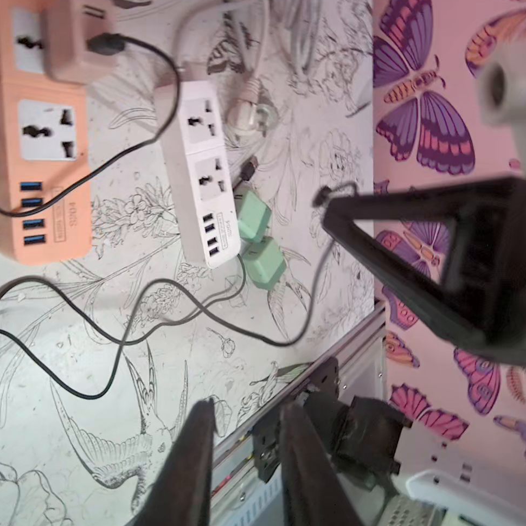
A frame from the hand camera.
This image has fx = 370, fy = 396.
Q1. How far am I from the peach power strip, measured at the fingertips?
A1. 21.9 cm.

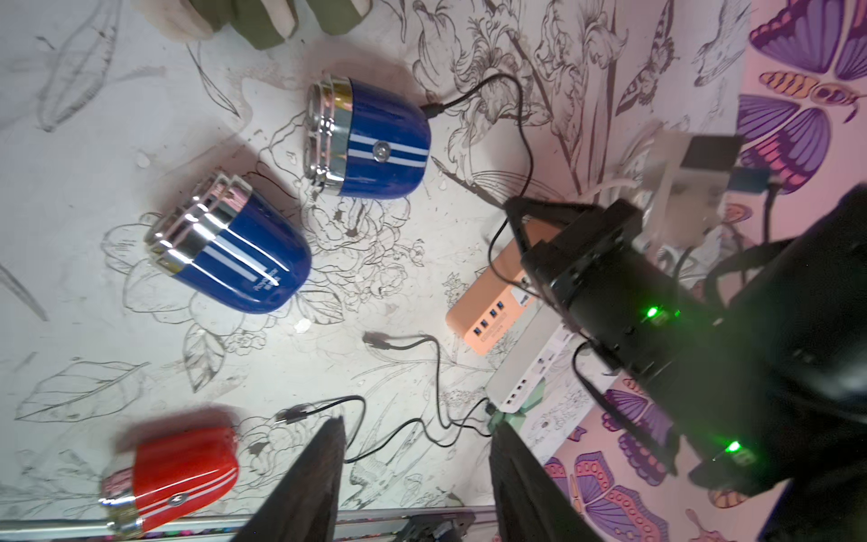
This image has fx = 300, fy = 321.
Q2. How far am I from the peach plastic power strip, measured at the fingertips?
A2. 19.5 cm.

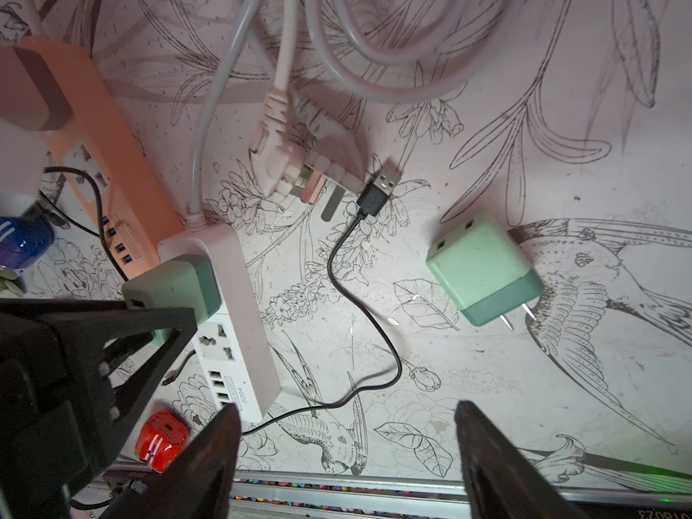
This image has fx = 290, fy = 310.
Q3. How far am I from the white power strip seen at <229, 341>, measured at the fingertips?
A3. 16.2 cm.

